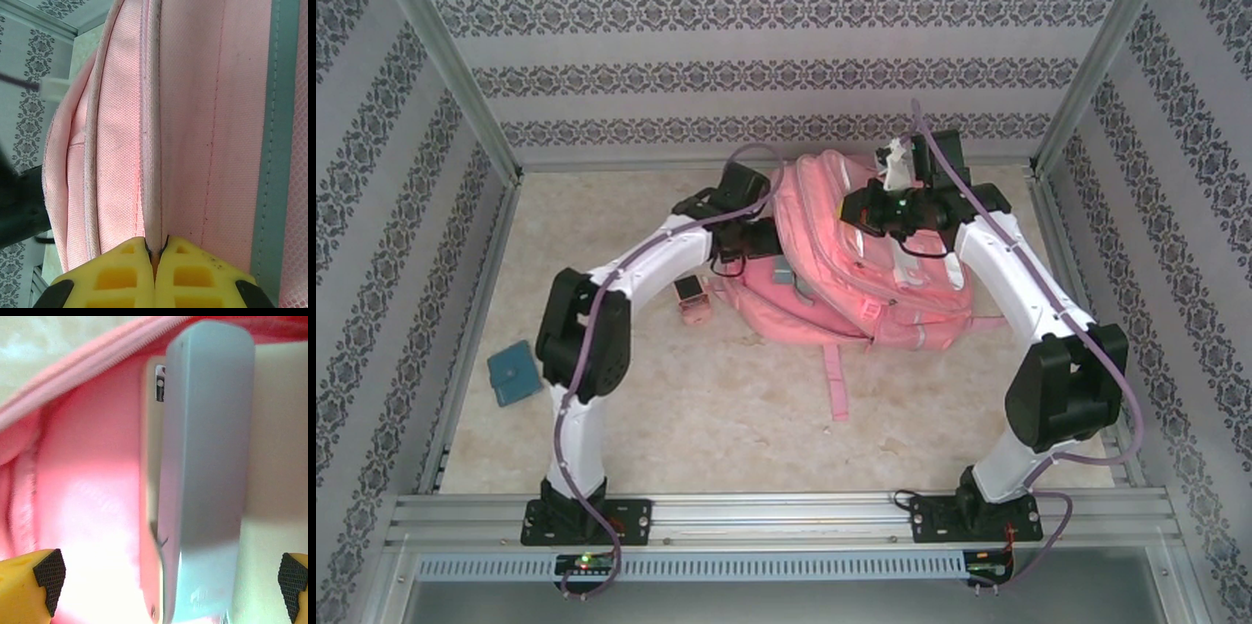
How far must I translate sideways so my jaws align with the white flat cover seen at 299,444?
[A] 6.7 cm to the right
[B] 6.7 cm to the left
[A]

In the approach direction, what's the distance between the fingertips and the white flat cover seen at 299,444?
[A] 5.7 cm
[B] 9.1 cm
[A]

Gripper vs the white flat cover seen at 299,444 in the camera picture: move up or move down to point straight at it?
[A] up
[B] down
[A]

